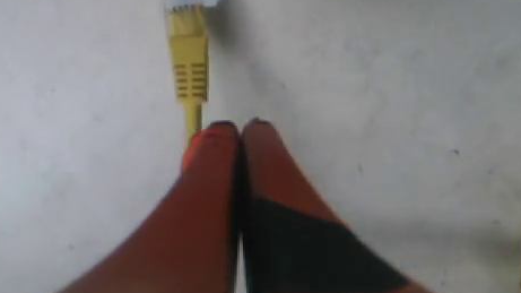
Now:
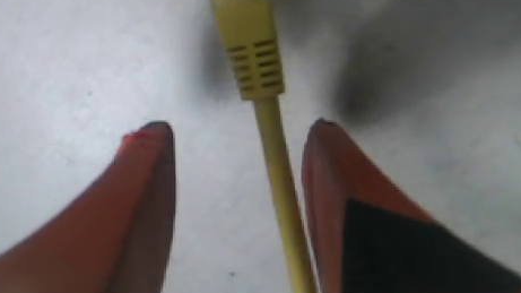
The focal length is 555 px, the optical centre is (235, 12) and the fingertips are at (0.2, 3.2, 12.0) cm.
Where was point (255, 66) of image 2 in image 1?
[190, 80]
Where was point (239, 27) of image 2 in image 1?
[183, 51]
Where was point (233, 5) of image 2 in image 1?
[181, 35]
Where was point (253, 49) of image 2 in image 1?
[191, 68]
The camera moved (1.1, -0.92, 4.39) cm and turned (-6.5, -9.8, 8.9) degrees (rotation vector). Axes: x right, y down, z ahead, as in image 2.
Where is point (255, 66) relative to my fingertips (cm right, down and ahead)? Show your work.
Same point in image 1: (190, 80)
Lens distortion: small
With the camera's turn undone = (190, 80) rotated by (6.5, 9.8, -8.9) degrees = (291, 16)
Parallax in y = 16 − 66 = -50 px
Pixels from centre = 16 − 12 = 4 px
Depth = (focal length × move down − pixels from centre × move ahead) / parallax = (555 × (-0.92) − 4 × 4.39) / (-50) = (-510.6 − 17.56) / (-50) = -528.16 / (-50) = 10.6 cm
Right of the camera = (x − centre x) × depth / focal length = (255 − 235) × 10.6 / 555 = 0.4 cm
Down from the camera = (y − centre y) × depth / focal length = (66 − 12) × 10.6 / 555 = 1.0 cm
From the fingertips = (right, down, depth) − fingertips = (0.4, 1.0, 10.6) − (0.2, 3.2, 12.0) = (0.2, -2.2, -1.4) cm
Would closing now pinch that exact spot? no
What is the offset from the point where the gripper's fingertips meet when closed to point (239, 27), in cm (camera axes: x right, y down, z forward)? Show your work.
Same point in image 1: (183, 51)
Lens distortion: small
With the camera's turn undone = (183, 51) rotated by (6.5, 9.8, -8.9) degrees = (280, -12)
Parallax in x = 280 − 239 = 41 px
Pixels from centre = 280 − 235 = 45 px
Depth = (focal length × move right − pixels from centre × move ahead) / parallax = (555 × 1.1 − 45 × 4.39) / 41 = (610.5 − 197.55) / 41 = 412.95 / 41 = 10.1 cm
Right of the camera = (x − centre x) × depth / focal length = (239 − 235) × 10.1 / 555 = 0.1 cm
Down from the camera = (y − centre y) × depth / focal length = (27 − 12) × 10.1 / 555 = 0.3 cm
From the fingertips = (right, down, depth) − fingertips = (0.1, 0.3, 10.1) − (0.2, 3.2, 12.0) = (-0.1, -2.9, -1.9) cm
Would closing now pinch that exact spot? no
